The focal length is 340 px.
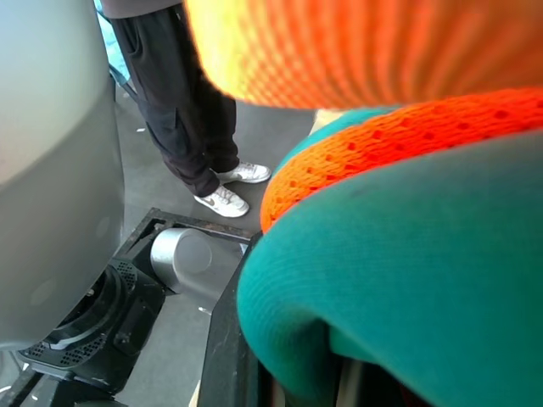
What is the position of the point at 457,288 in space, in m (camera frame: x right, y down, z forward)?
(0.022, 0.010, 0.038)

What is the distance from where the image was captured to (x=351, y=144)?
0.06 metres

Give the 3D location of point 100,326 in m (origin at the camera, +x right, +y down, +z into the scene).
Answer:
(-0.126, 0.093, 0.253)

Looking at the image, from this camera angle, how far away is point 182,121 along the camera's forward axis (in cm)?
86.0

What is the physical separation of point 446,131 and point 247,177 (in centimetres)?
108.3

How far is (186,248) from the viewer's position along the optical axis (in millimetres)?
374

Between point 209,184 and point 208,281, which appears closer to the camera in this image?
point 208,281

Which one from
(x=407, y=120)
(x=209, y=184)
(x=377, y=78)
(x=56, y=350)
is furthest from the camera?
(x=209, y=184)

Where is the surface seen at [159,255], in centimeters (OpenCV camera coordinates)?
(-11.5, 5.6, 35.7)

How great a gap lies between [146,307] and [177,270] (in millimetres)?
62

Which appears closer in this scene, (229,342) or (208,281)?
(229,342)

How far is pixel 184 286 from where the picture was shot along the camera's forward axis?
37.1 centimetres

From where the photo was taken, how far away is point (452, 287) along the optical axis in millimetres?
38

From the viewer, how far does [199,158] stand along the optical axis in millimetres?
962

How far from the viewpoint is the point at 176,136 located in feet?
2.90

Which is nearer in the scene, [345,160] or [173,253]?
[345,160]

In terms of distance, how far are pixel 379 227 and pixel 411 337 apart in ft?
0.04

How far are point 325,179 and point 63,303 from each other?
0.21 metres

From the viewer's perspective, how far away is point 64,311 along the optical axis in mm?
212

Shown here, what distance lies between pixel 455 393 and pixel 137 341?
0.29 m

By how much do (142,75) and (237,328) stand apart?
0.81 meters

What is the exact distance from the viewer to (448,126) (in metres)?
0.06

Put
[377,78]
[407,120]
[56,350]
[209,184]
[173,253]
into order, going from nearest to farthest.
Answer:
[377,78] < [407,120] < [56,350] < [173,253] < [209,184]
